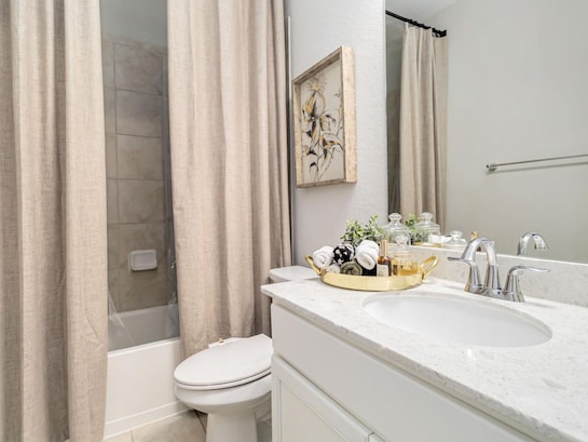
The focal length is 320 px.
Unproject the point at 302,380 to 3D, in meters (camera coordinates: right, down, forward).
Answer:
(0.02, 0.42, 0.83)

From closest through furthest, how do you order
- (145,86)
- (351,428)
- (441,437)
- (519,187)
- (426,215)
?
(441,437) → (351,428) → (519,187) → (426,215) → (145,86)

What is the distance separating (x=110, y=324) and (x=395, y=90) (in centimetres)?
196

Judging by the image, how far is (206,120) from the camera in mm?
1603

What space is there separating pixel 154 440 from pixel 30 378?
577mm

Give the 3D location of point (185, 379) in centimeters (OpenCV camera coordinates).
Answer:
(-39, 57, 116)

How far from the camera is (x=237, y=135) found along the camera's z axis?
1.68 m

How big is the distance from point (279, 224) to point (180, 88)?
85 centimetres

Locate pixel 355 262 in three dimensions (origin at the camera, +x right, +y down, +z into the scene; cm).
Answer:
(20, 13, 102)

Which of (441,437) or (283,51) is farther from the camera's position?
(283,51)

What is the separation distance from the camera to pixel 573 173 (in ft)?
2.57

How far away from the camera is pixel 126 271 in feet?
6.99

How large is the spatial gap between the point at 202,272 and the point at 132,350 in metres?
0.47

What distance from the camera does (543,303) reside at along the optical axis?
0.78 meters

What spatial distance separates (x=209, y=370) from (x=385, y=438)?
80cm

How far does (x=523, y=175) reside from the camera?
0.87 m

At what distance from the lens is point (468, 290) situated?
0.88m

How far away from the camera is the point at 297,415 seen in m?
0.85

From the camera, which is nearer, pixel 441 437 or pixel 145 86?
pixel 441 437

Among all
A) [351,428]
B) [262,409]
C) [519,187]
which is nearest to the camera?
[351,428]

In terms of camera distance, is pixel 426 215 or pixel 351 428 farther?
pixel 426 215

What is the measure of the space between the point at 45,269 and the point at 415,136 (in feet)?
5.12

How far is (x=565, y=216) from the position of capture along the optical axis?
798 millimetres
